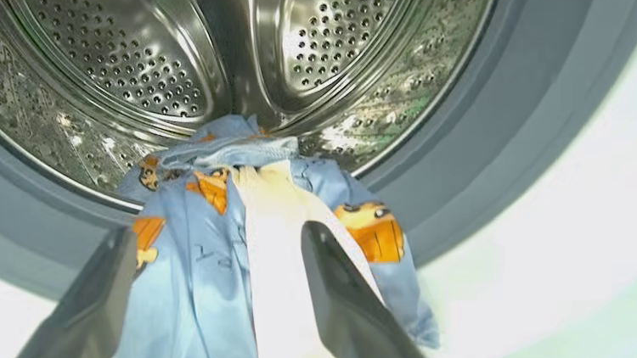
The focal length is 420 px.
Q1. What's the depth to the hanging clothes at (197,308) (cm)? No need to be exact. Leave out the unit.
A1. 18

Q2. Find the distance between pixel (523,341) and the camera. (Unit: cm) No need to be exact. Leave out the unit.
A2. 25

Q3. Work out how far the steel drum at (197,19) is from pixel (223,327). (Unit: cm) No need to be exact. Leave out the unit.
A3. 36

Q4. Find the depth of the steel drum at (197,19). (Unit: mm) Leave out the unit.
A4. 431

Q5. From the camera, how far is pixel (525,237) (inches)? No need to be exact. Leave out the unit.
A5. 9

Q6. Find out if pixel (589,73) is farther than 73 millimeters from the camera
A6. yep

